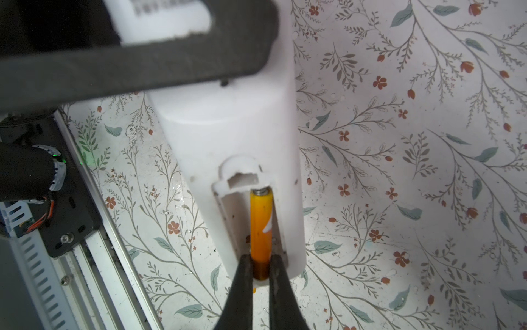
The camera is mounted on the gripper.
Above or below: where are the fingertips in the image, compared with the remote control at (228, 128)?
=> Below.
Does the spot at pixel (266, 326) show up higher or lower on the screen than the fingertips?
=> Lower.
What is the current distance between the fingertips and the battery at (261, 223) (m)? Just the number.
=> 0.028
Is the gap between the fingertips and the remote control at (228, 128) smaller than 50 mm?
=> No.
